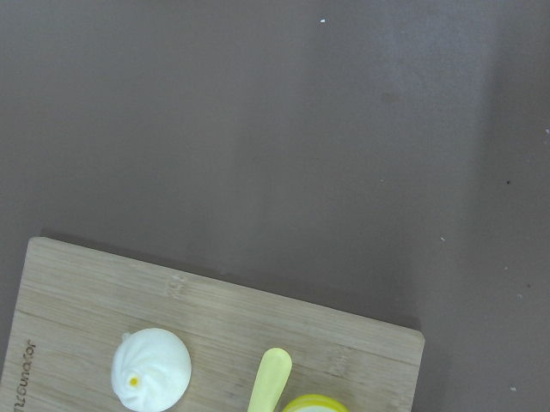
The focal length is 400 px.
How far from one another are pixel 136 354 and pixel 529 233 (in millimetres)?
292

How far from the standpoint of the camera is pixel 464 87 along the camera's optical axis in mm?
292

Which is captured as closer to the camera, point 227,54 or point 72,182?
point 227,54

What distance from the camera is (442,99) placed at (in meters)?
0.29

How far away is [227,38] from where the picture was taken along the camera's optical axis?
0.33m

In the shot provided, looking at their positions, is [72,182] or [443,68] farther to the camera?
[72,182]

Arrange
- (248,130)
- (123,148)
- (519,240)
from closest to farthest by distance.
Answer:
(519,240)
(248,130)
(123,148)

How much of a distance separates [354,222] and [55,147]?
27.7cm

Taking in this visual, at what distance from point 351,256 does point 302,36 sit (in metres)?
0.18

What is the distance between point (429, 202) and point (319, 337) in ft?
0.42

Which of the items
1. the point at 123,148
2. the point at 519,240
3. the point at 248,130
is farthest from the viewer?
the point at 123,148

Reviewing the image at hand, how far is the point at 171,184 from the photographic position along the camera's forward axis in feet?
1.11

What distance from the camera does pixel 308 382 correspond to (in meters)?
0.29

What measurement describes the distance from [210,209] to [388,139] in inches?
6.02

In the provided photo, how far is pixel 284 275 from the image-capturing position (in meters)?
0.31

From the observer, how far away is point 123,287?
0.32m

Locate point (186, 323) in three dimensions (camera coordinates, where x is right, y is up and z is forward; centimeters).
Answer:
(-7.0, -9.3, 31.0)

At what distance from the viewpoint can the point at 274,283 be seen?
31.5cm

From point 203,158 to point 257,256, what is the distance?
94 mm

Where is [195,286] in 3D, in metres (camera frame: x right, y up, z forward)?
(-0.063, -0.064, 0.311)

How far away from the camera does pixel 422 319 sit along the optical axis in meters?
0.29

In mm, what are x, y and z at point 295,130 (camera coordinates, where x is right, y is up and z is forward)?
(15, 59, 317)

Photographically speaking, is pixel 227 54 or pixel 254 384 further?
pixel 227 54
